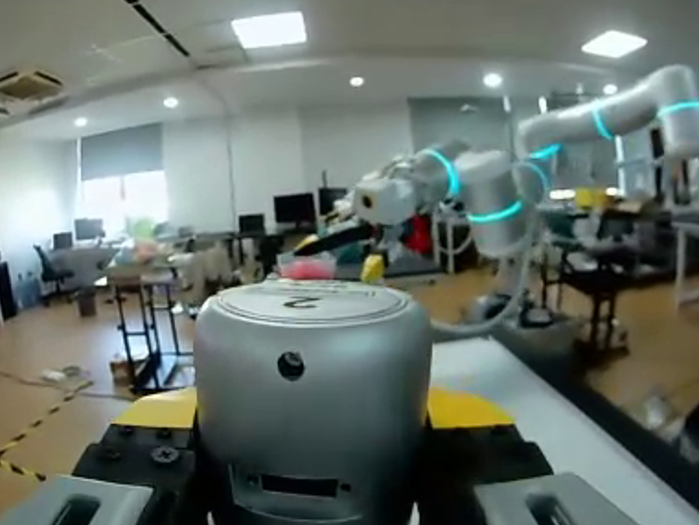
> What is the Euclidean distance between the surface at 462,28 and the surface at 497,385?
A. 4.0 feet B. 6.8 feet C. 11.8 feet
C
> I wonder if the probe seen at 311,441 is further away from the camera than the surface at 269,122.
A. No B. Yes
A
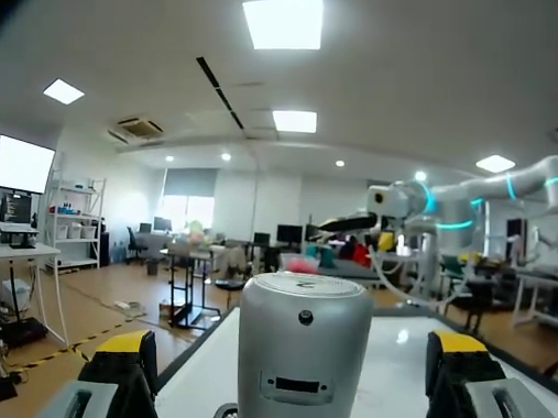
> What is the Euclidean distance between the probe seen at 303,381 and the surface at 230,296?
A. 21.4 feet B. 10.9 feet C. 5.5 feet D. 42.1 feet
B
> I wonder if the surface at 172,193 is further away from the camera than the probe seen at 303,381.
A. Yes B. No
A
